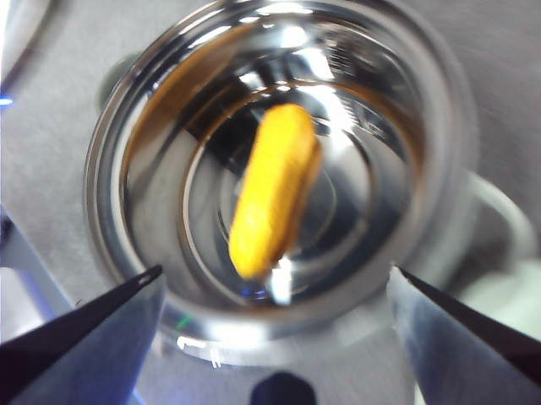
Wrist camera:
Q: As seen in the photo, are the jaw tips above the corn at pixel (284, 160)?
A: no
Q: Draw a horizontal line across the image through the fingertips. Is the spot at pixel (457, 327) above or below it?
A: below
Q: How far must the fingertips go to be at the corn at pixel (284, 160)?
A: 15.2 centimeters
